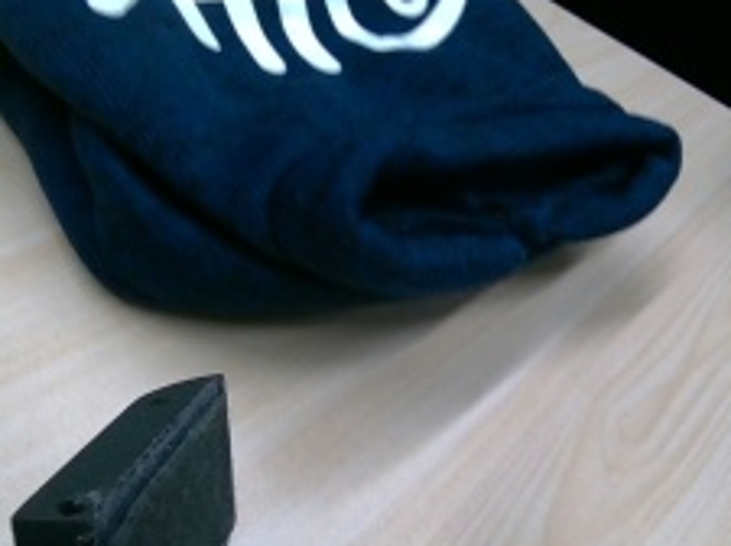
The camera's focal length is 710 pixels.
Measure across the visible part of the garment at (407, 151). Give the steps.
Physical span ≈ 21.0 cm
Opposite edges: (27, 151), (680, 151)
Apparent span = 680 − 27 = 653 px
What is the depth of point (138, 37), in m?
0.185
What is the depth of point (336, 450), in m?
0.177
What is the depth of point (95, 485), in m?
0.066
